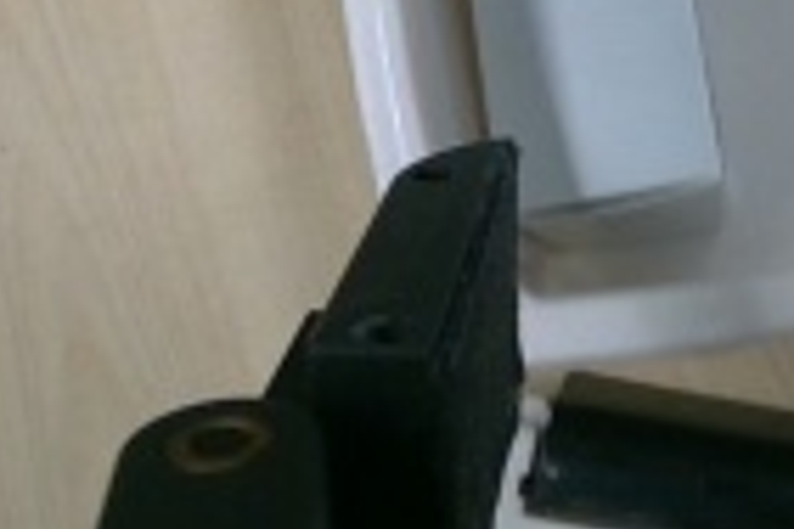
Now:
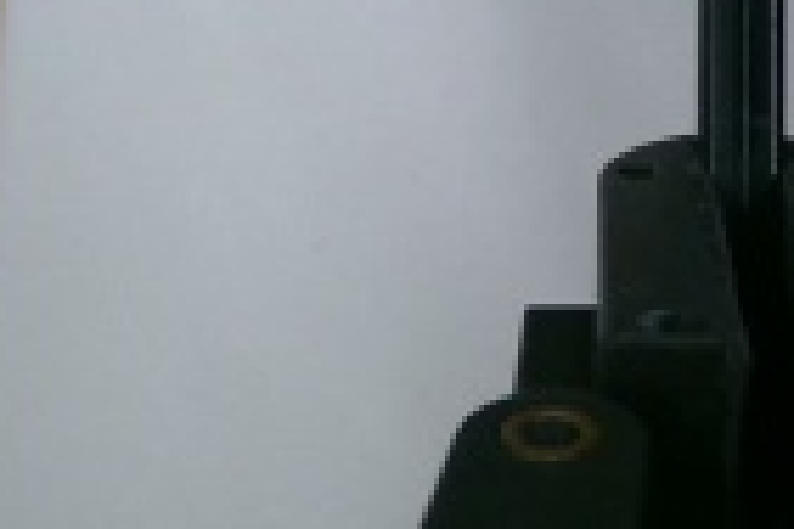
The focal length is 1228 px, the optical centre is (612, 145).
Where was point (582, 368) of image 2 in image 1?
on the gripper
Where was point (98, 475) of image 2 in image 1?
out of view
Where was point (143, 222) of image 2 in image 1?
out of view
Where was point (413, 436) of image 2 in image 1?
out of view
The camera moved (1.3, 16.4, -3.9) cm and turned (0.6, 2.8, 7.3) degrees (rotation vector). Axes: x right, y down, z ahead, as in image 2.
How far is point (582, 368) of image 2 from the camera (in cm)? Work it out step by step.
In image 1: it moves with the camera, so can't triangulate
Estimated depth ≈ 8.8 cm
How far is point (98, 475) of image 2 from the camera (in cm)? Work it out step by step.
In image 1: out of view, so can't triangulate
Estimated depth ≈ 17.2 cm
